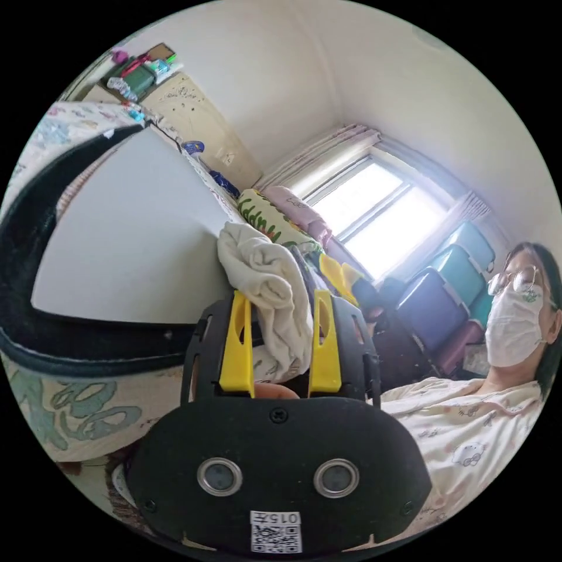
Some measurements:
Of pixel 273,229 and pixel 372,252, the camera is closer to pixel 273,229.
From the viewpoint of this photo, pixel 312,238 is 2.08 m away.
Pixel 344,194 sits 3.57 m from the camera.
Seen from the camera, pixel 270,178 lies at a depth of 3.72 m.
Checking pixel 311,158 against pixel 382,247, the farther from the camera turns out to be pixel 311,158.
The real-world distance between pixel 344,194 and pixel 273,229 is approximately 2.71 m.
